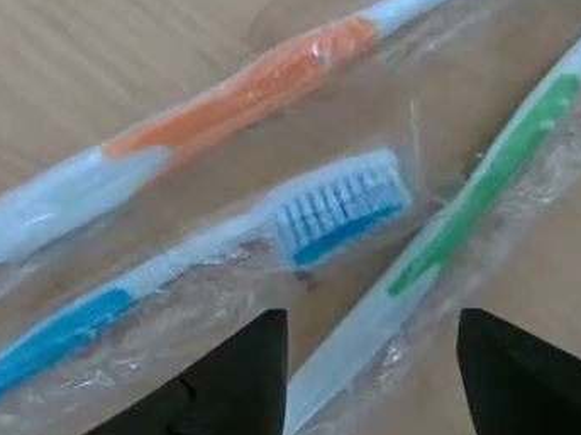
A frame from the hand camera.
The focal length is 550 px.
How far off is pixel [343, 180] from whoever took this picture (inches)? Leave out the unit.
Answer:
5.0
depth check: pixel [292, 65] vs pixel [236, 418], which is farther
Answer:
pixel [292, 65]
Need depth of pixel [156, 139] from the camera. Answer in inches. Leave out the unit.
Answer:
4.9
